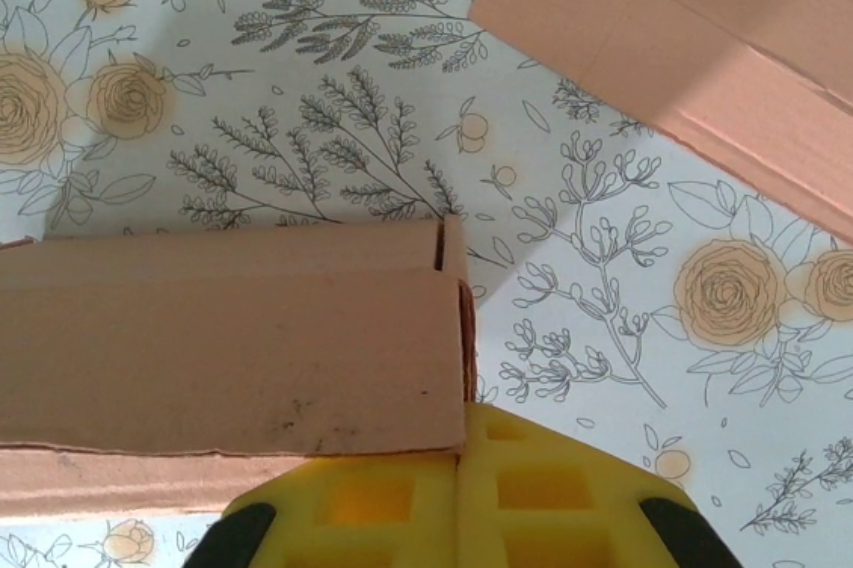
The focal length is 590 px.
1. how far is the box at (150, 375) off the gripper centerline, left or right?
left: 4.7 cm
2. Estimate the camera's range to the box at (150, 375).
around 9.0 cm
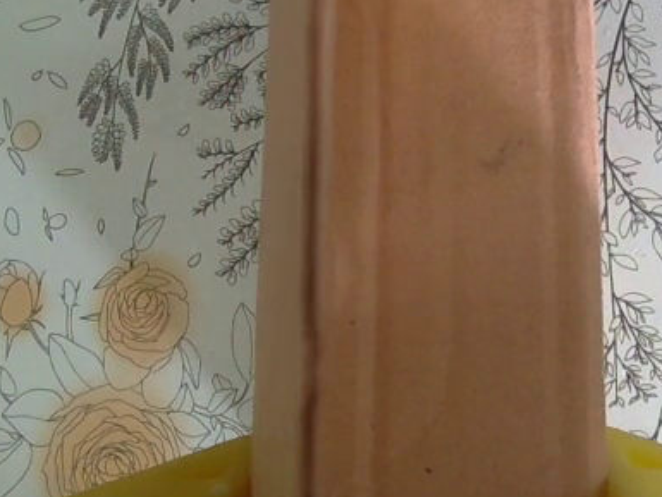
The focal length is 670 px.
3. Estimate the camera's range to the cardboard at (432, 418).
around 6.8 cm
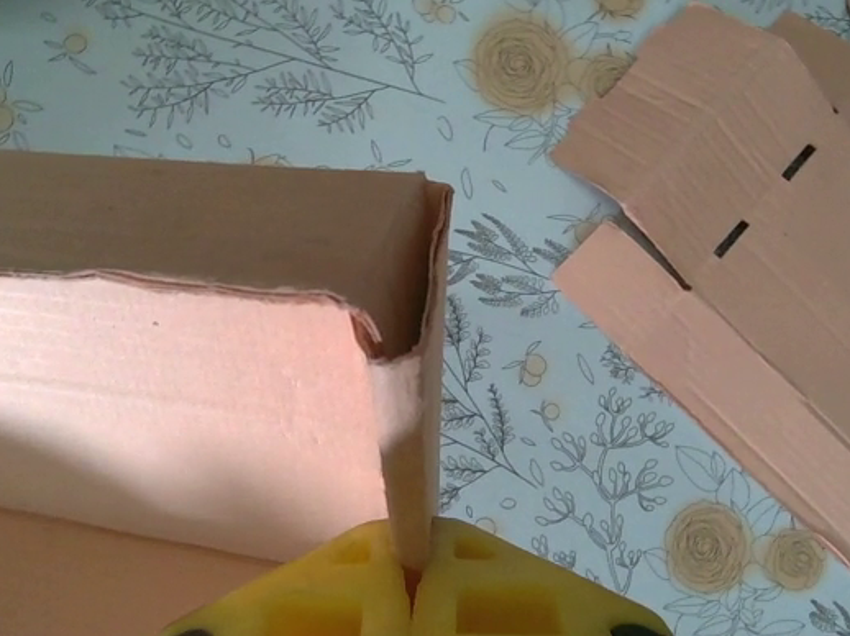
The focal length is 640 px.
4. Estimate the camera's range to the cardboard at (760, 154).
around 26.4 cm
